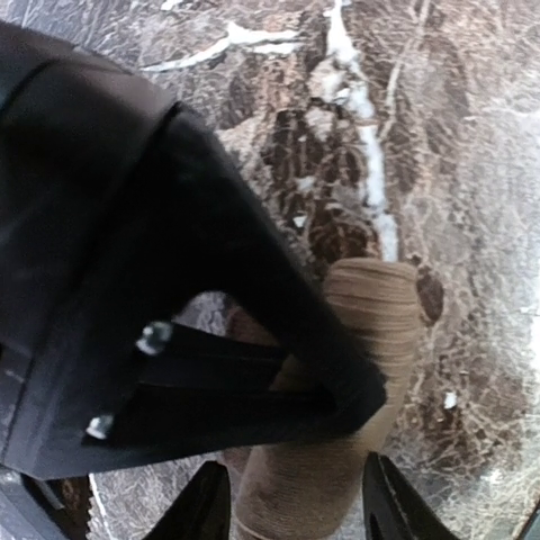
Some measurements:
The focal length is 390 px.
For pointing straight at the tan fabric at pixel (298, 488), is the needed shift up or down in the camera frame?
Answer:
down
